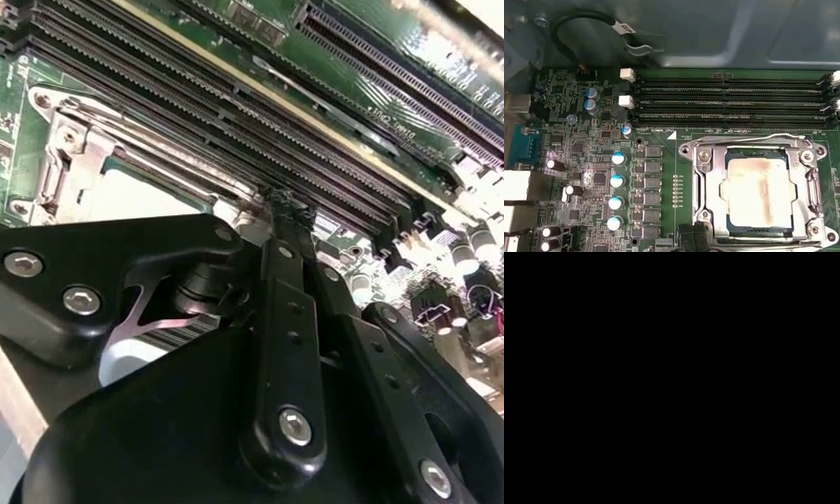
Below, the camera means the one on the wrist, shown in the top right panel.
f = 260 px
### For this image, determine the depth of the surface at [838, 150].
Roughly 0.176 m.

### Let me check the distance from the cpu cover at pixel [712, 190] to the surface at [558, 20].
Roughly 0.134 m.

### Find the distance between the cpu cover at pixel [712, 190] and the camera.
Roughly 0.164 m.

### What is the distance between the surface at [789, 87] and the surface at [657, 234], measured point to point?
Roughly 0.138 m.

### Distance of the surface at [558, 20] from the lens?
Roughly 0.143 m.

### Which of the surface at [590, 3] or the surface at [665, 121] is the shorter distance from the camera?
The surface at [590, 3].

